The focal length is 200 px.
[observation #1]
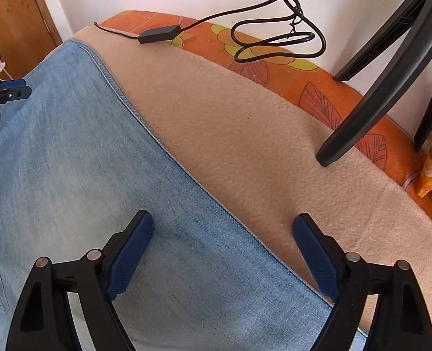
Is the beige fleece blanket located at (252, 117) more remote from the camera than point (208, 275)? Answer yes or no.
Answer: Yes
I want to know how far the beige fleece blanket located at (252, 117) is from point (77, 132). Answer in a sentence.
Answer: That's roughly 162mm.
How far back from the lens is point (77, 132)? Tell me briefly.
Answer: Approximately 159mm.
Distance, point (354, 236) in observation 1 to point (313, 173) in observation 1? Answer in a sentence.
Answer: That's roughly 54mm.
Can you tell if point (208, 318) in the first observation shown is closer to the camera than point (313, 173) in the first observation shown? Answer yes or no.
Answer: Yes
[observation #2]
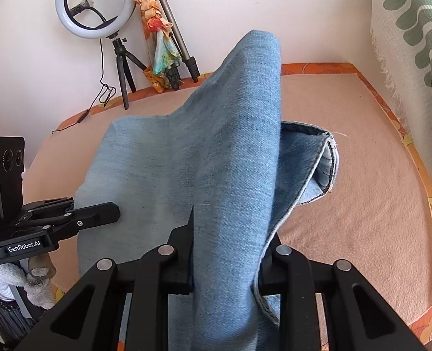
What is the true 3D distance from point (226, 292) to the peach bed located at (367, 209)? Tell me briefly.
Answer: Close to 234mm.
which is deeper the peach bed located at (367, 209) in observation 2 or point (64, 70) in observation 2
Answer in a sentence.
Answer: Point (64, 70) in observation 2 is the farther one.
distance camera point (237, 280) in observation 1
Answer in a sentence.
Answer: The camera is 105mm from point (237, 280) in observation 1.
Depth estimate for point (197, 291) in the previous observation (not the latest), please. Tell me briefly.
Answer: 105mm, roughly.
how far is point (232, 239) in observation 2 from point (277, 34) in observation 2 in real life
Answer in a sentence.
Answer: They're about 529mm apart.
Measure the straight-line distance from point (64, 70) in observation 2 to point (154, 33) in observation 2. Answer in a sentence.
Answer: It's about 449mm.
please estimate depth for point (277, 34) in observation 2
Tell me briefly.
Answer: Somewhere near 409mm.
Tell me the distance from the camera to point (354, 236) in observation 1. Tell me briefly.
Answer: 110mm, roughly.
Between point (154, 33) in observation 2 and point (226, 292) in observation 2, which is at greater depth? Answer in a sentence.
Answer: Point (154, 33) in observation 2 is further away.
